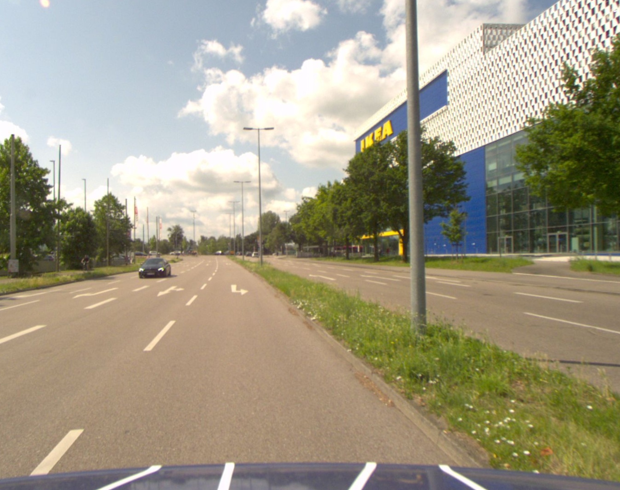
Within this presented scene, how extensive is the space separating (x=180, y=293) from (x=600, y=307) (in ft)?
46.5

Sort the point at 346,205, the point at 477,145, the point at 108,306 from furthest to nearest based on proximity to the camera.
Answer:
the point at 477,145
the point at 346,205
the point at 108,306

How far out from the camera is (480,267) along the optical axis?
35137mm

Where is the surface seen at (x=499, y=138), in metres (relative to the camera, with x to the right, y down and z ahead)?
(23.67, -13.88, 61.22)

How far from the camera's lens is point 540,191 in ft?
105

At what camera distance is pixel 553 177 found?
30686 millimetres

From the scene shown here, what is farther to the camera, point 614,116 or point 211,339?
point 614,116

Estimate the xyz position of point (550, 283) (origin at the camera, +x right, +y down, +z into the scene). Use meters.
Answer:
(10.96, 1.88, 22.48)

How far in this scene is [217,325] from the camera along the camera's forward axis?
9299 mm

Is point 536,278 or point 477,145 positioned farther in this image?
point 477,145

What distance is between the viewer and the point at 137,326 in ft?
29.8

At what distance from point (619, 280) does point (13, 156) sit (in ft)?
116

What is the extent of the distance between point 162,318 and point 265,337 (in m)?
3.77

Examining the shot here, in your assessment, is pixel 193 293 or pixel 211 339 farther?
pixel 193 293

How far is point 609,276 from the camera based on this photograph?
25.8 m

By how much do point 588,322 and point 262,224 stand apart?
2709 centimetres

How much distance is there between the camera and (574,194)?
101 feet

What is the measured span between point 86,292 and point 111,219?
39.7 meters

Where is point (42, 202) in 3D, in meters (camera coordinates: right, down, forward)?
(-21.23, -3.36, 29.55)

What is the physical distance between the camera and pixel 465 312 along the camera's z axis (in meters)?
11.9

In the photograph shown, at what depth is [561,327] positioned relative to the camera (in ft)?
32.4

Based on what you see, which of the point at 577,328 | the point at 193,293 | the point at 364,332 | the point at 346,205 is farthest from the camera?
the point at 346,205

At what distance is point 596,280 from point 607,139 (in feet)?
24.9
